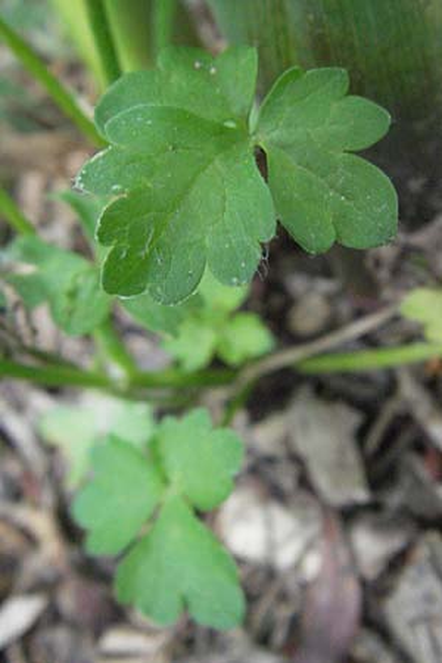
Let me know the depth of the spot at pixel column 345, row 514. Use centimeters. Reply in plain English.
Answer:
I'd say 24.8 cm.
how far the twig seen at column 313, row 346 from the green stem seen at column 183, row 379
Use centimeters. Reply in plain English.
Answer:
That's roughly 2.6 cm.
Tell which is farther away: the lobed leaf seen at column 324, row 162 or the green stem seen at column 183, row 379. Reply in plain English.
Answer:
The green stem is more distant.
So how far away from us is the twig in this picture? Use centimeters. Reply in plain English.
Answer:
24.7 cm from the camera.
